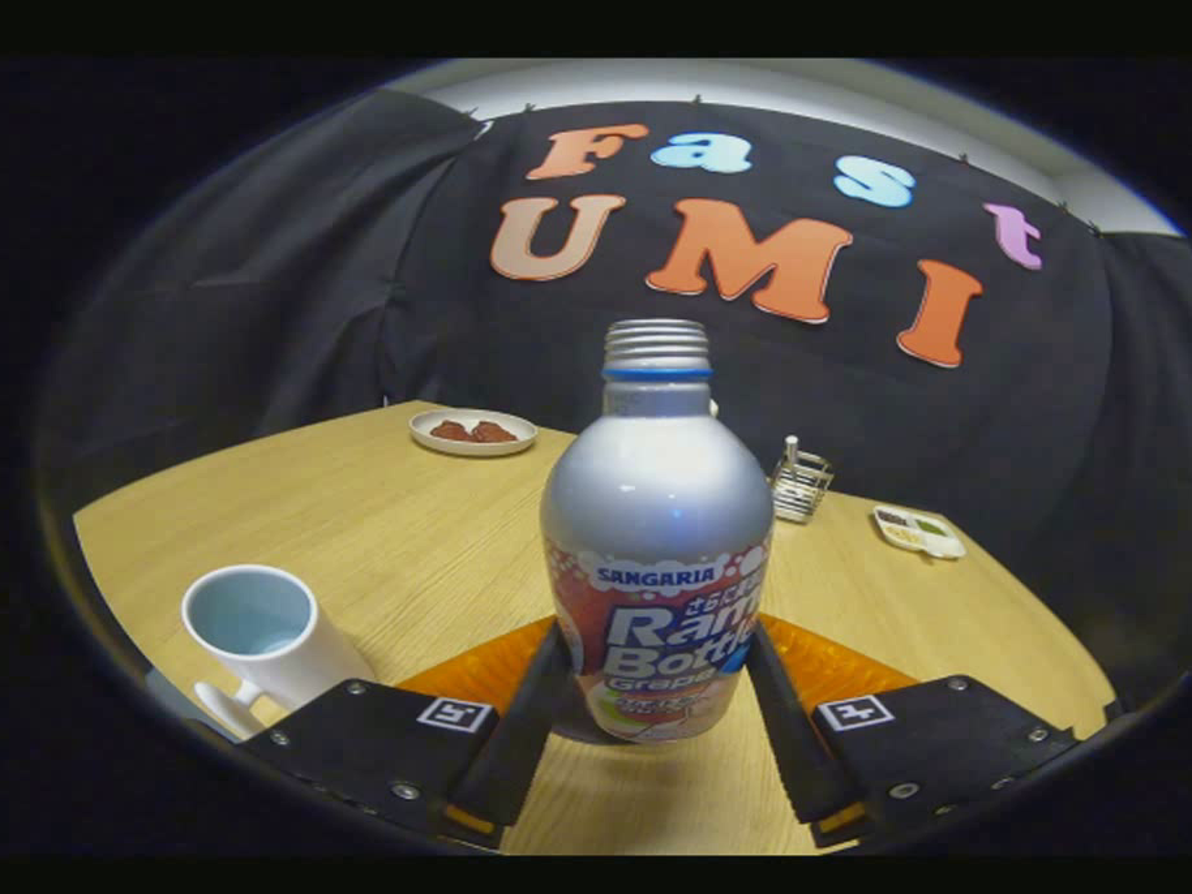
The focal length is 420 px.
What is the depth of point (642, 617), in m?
0.10
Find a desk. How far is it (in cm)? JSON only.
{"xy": [415, 537], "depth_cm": 33.1}
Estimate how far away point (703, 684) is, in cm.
11.6
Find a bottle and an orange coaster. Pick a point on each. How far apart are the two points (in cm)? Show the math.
Bottle: at (656, 562), depth ≈ 9.5 cm
Orange coaster: at (844, 670), depth ≈ 9.5 cm
Gap across the image ≈ 6.8 cm
Depth gap = 9.5 - 9.5 = 0.0 cm
Straight-line distance = sqrt(gap across the image^2 + depth gap^2) = sqrt(6.8^2 + 0.0^2) = 6.8 cm
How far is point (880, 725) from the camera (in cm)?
6.0
